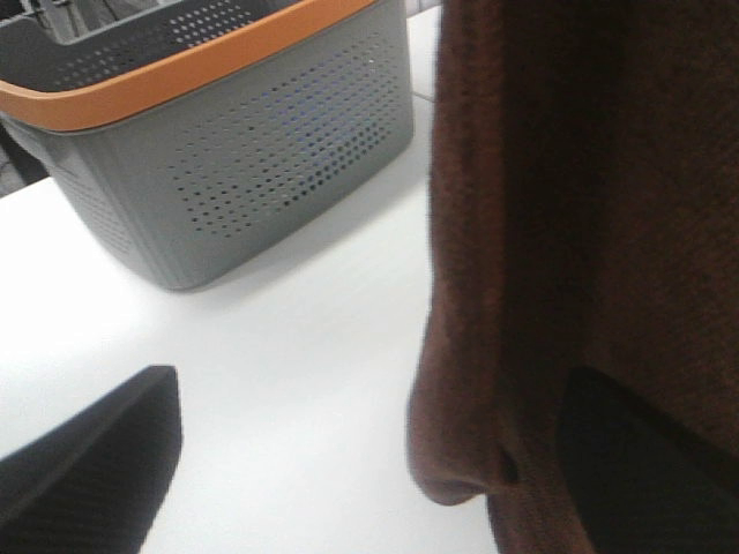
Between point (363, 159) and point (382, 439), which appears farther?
point (363, 159)

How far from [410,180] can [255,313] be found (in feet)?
0.504

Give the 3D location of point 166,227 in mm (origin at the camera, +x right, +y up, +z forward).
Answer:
(-134, 19, 384)

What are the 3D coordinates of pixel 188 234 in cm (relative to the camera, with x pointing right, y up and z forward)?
(-12.3, 1.5, 39.4)

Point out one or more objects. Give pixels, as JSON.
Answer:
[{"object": "towel", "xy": [577, 208]}]

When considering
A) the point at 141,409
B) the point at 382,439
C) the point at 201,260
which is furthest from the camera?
the point at 201,260

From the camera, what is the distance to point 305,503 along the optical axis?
290mm

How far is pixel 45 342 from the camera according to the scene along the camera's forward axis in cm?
41.5

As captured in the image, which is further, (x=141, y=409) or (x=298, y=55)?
(x=298, y=55)

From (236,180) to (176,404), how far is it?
11.47 inches

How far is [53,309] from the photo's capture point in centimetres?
43.8

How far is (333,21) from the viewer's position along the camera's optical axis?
1.235 feet

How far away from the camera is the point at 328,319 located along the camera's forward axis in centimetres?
36.2

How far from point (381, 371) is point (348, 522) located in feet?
0.263

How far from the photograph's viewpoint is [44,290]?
0.452 metres

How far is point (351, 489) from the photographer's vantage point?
290 mm

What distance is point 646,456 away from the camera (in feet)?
0.291

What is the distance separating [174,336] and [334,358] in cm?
12.3
